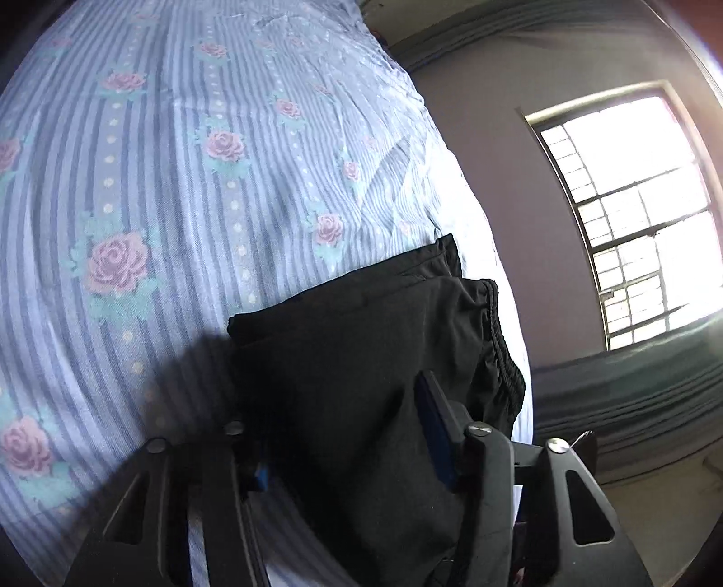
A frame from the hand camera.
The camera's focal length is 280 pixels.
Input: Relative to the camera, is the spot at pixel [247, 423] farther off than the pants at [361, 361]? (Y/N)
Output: N.
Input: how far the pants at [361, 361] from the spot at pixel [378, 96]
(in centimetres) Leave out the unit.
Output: 46.5
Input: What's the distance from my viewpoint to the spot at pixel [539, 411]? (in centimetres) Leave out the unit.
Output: 131.8
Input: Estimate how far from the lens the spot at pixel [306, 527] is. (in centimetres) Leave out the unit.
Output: 10.3
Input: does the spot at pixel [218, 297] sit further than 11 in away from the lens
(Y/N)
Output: N.
